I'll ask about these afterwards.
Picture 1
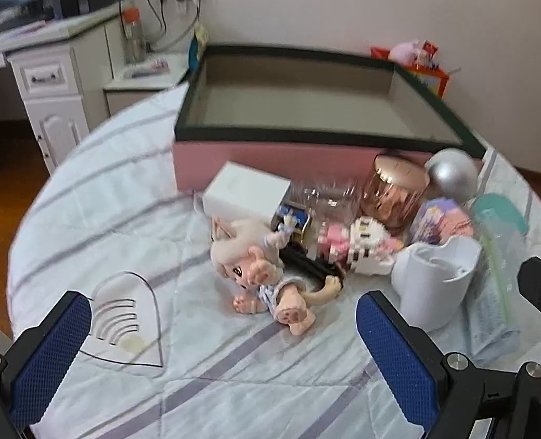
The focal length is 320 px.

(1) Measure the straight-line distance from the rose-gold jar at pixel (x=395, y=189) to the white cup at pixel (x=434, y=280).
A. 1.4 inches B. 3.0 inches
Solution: B
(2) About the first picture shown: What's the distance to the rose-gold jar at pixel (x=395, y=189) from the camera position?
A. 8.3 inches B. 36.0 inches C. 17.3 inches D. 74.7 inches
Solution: A
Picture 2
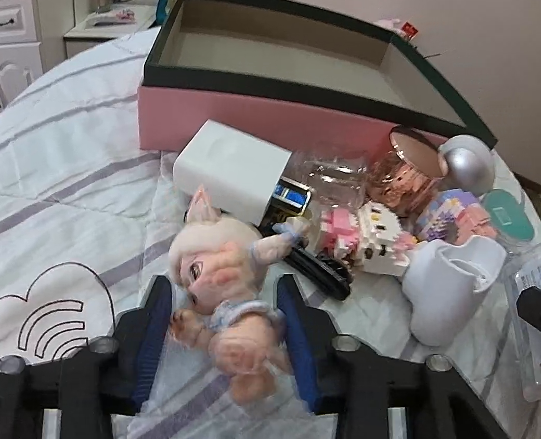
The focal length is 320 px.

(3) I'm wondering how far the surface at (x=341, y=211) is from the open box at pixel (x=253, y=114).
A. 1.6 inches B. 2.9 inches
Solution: B
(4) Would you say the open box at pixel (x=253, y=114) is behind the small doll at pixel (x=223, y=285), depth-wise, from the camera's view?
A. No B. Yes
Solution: B
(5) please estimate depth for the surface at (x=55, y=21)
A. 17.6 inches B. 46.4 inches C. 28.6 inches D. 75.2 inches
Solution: C
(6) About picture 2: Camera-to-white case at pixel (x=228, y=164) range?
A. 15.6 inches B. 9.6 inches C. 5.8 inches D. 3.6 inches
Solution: C
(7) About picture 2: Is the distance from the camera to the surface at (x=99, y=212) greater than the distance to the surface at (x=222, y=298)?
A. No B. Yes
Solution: B
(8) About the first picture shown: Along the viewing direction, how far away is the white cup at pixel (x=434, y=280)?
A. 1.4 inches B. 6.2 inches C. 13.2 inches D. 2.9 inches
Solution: B
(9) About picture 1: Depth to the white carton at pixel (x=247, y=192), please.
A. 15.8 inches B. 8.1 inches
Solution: B
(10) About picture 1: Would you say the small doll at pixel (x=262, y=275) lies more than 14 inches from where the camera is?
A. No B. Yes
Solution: A
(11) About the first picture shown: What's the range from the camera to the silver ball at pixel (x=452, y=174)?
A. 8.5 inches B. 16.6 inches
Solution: A
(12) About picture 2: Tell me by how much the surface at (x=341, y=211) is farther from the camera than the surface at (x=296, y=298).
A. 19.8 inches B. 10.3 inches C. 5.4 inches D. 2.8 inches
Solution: D
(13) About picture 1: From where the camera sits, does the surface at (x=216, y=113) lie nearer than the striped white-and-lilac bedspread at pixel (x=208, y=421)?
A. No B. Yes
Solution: A
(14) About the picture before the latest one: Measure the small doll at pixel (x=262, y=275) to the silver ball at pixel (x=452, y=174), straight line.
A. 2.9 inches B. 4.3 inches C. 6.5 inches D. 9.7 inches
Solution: C
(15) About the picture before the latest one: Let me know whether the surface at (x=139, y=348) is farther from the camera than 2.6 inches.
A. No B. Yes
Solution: B
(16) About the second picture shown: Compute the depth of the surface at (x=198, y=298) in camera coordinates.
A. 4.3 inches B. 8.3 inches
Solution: A
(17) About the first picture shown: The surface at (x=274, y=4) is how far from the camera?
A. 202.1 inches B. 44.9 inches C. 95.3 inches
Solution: B
